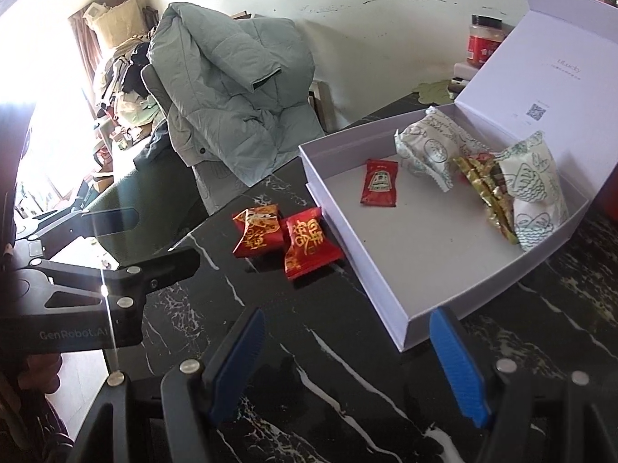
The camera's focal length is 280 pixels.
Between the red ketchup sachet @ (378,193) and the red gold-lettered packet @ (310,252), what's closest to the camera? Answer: Looks like the red gold-lettered packet.
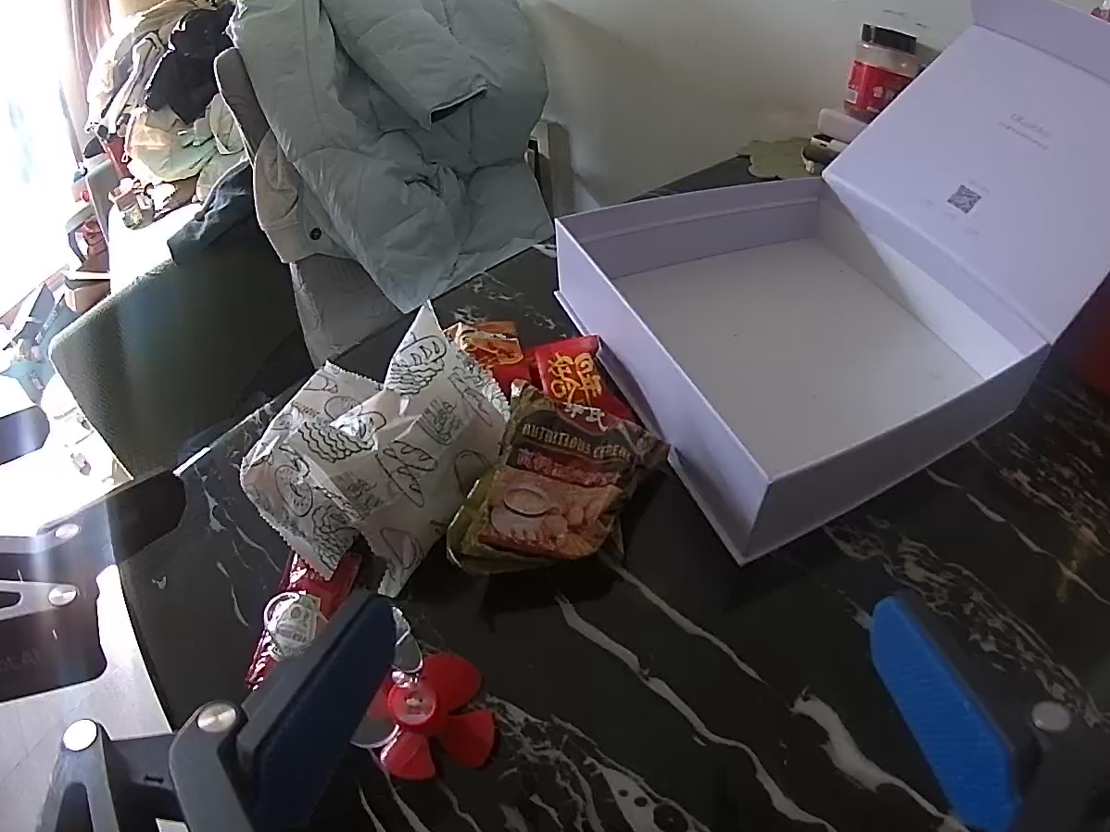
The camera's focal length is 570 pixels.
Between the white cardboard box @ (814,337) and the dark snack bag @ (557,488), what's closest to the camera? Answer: Looks like the dark snack bag.
